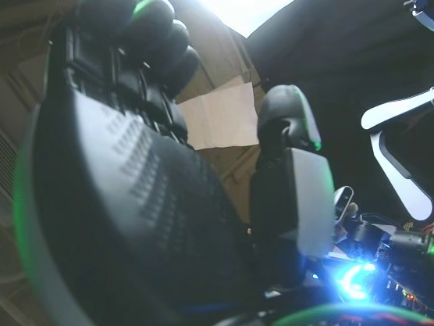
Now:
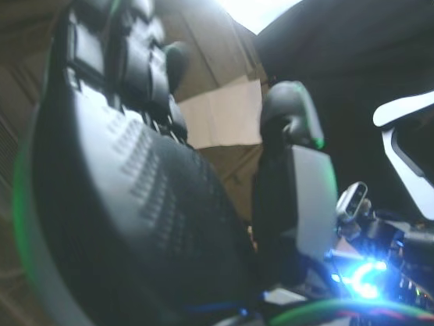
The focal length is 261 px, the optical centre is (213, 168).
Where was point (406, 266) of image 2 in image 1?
[393, 268]
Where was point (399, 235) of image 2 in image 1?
[385, 238]
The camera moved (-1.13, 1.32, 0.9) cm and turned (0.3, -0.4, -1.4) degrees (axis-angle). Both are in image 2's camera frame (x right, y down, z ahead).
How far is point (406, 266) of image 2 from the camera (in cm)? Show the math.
Match in image 1: (393, 268)
Lens distortion: too large to triangulate
Depth ≈ 31.9 cm
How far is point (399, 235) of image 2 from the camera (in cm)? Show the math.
Match in image 1: (385, 238)
Lens distortion: too large to triangulate
Depth ≈ 33.5 cm
